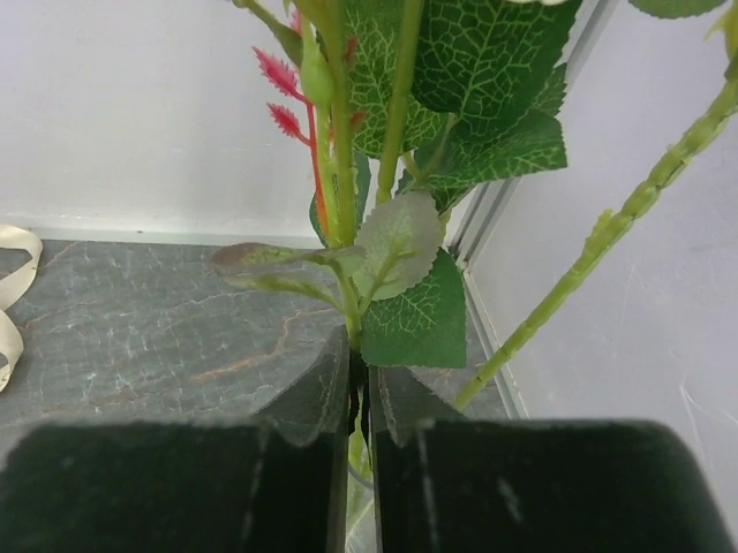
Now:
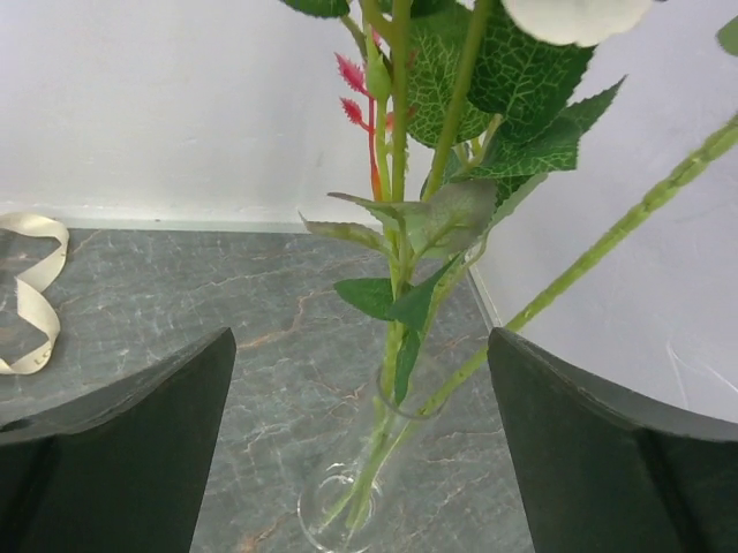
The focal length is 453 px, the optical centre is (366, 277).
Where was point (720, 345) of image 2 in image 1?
out of view
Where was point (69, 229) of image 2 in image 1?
[43, 241]
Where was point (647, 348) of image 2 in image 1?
[658, 386]
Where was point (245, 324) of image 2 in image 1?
[224, 346]
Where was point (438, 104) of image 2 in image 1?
moved
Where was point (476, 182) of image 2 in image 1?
moved
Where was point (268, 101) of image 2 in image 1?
[255, 110]
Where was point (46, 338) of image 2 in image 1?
[6, 361]
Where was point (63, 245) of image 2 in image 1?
[35, 258]
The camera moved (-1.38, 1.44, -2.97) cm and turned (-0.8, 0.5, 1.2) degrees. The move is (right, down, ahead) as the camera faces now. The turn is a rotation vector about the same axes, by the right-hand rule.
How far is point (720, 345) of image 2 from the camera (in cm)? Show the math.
Same point in image 1: out of view, so can't triangulate
Estimated depth ≈ 31.4 cm
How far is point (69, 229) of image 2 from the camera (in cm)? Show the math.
Same point in image 1: (43, 241)
Lens distortion: small
Without the rotation = (43, 241) rotated by (0.8, -0.5, -1.2) degrees = (36, 241)
Shift in x = 36 - 69 = -33 px
Pixels from centre = 36 - 366 = -330 px
Depth = (focal length * move right - pixels from centre * move ahead) / shift = (453 * (-1.38) - (-330) * (-2.97)) / (-33) = (-625.14 - 980.1) / (-33) = -1605.24 / (-33) = 48.6 cm
